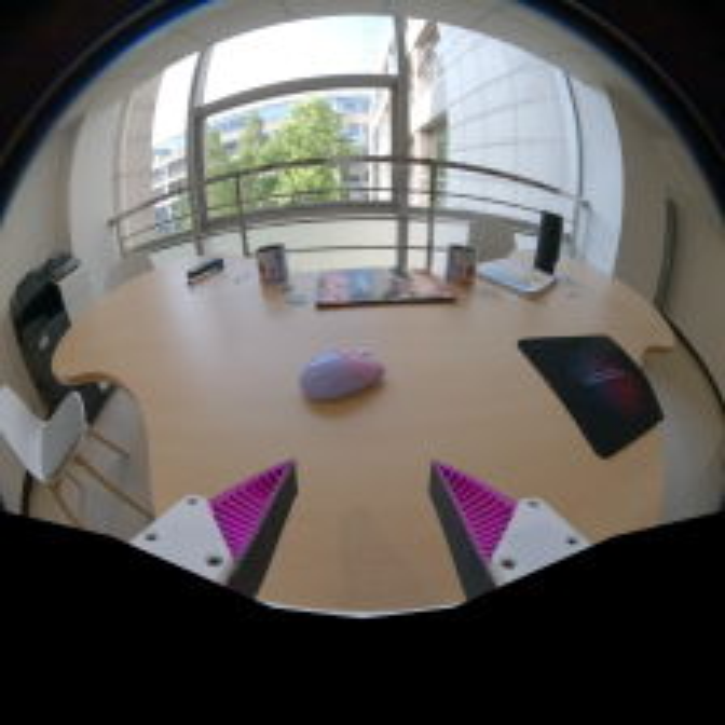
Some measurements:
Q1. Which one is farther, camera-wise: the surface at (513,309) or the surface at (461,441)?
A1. the surface at (513,309)

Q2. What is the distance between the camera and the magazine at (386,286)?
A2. 22.7 in

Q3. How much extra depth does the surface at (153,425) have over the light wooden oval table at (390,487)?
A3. 1.8 in

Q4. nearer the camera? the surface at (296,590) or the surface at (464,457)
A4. the surface at (296,590)

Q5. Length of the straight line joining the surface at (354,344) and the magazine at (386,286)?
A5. 8.6 in

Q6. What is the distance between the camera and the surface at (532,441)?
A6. 10.1 in

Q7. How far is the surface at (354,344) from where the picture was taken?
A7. 16.3 in

